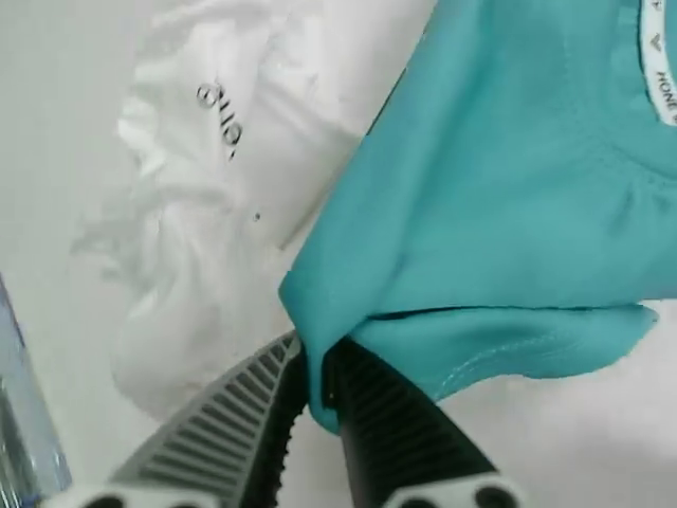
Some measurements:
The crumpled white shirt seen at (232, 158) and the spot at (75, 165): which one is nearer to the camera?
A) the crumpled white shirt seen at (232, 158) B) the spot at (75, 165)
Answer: A
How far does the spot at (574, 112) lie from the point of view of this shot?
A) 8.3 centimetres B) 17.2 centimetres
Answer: B
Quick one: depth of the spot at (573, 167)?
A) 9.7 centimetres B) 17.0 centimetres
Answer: B
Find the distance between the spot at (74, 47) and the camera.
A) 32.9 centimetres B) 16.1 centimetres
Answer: A
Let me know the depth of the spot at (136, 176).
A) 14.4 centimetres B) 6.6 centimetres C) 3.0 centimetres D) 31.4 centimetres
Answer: D
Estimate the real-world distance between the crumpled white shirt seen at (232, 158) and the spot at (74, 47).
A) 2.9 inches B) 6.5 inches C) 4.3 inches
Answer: B
